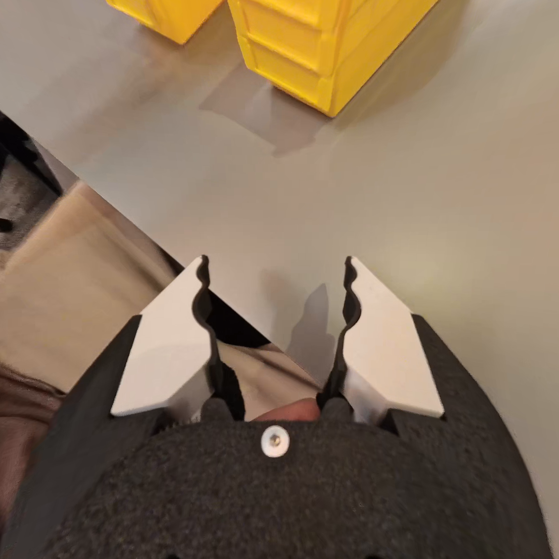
The spot at pixel [304, 121] to the single bin at [169, 18], how far (centimetres)?
Best guess: 18.4 centimetres.
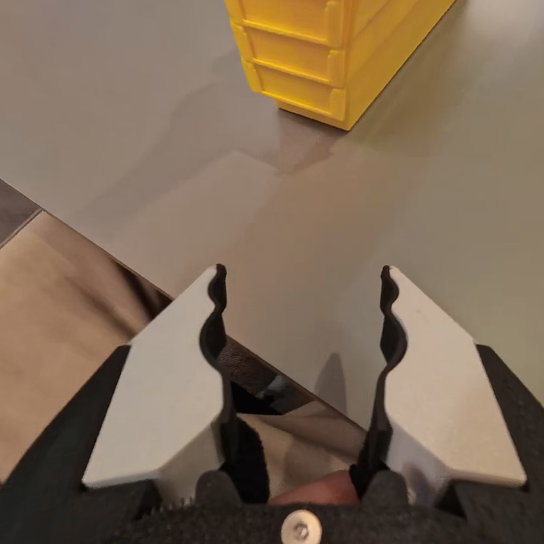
The spot at pixel [487, 127] to the grey table at [470, 204], how far (centimetres)?
Best guess: 8.1 centimetres.
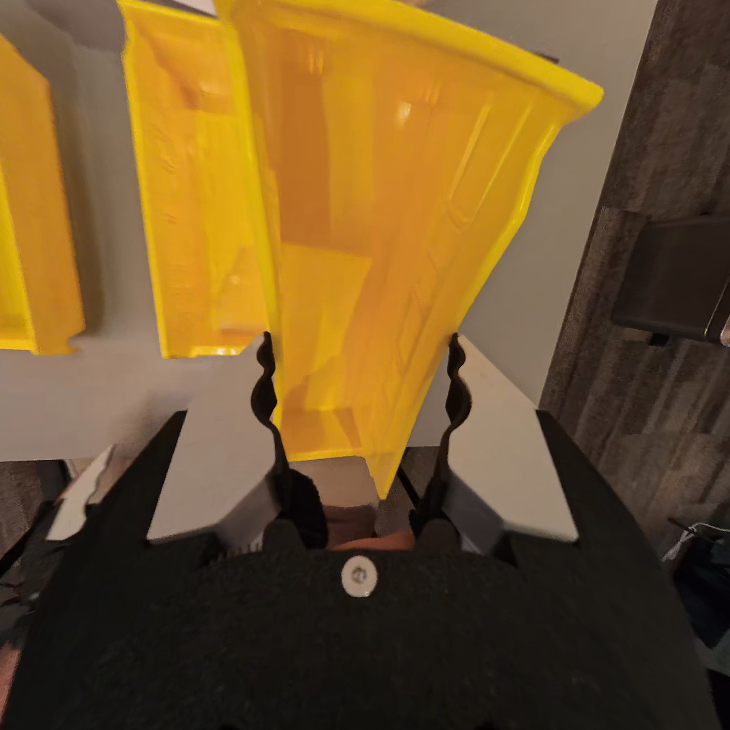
The grey table at [119, 406] to the yellow bin at [395, 197], how far (centimetres)?
Best guess: 46.9 centimetres.
